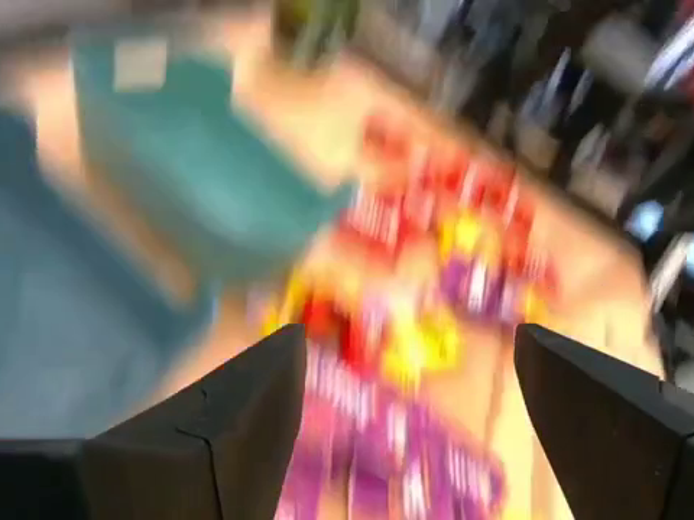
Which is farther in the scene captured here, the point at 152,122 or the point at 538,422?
the point at 152,122

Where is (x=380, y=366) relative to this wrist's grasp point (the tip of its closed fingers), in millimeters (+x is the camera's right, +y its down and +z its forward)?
(11, 60, 244)

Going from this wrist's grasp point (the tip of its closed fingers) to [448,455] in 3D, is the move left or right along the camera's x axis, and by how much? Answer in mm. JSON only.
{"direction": "right", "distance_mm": 57}

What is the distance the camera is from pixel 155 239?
1.088 feet

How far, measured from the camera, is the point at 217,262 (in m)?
0.327

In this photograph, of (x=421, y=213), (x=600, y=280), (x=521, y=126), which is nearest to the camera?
(x=421, y=213)

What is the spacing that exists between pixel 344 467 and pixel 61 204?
247 millimetres

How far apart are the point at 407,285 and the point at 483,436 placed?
0.141 m

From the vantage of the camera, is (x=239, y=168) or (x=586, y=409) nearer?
(x=586, y=409)

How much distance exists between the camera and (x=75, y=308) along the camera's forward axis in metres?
0.274

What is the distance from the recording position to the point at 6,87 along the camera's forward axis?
35.0 cm

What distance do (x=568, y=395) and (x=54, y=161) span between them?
363mm

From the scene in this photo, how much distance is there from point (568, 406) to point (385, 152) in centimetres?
48.7

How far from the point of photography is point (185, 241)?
0.325m

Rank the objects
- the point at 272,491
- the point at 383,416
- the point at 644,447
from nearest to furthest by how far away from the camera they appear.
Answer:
the point at 644,447, the point at 272,491, the point at 383,416

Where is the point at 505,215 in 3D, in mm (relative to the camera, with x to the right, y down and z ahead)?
(201, -56, 585)

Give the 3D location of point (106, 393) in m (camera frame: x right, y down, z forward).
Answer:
(-0.128, 0.072, 0.254)

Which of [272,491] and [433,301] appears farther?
[433,301]

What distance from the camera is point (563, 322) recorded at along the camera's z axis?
0.503 m

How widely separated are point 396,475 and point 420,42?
689 mm

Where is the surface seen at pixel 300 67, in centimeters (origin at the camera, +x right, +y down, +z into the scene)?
(-5.6, -23.1, 56.6)

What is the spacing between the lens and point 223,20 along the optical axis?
1.790ft

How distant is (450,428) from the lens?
13.73 inches

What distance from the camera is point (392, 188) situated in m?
0.504

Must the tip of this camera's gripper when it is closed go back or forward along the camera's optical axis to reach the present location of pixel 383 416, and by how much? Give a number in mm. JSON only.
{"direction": "forward", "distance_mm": 215}

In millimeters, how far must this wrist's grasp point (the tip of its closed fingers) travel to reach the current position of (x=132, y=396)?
207

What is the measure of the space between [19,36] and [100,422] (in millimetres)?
329
